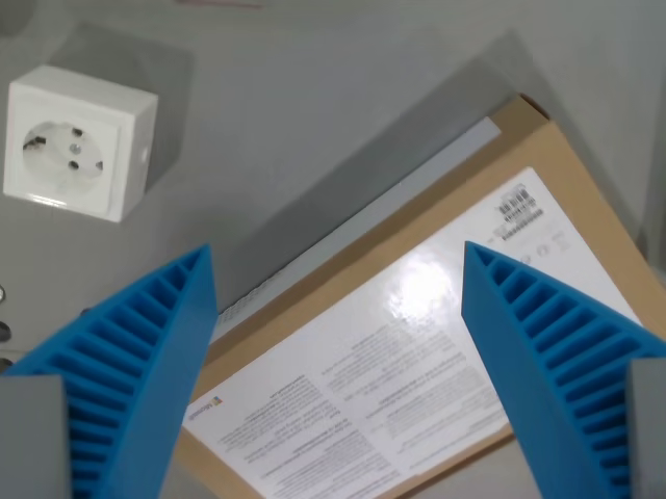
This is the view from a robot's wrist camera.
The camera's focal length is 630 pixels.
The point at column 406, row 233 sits 324 millimeters from the camera.
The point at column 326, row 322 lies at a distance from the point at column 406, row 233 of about 68 millimeters.
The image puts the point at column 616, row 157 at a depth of 370 millimeters.
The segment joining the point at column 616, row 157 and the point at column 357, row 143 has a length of 151 millimeters.
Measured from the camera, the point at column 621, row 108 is 358 millimeters away.
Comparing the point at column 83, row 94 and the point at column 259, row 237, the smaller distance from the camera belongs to the point at column 83, row 94.
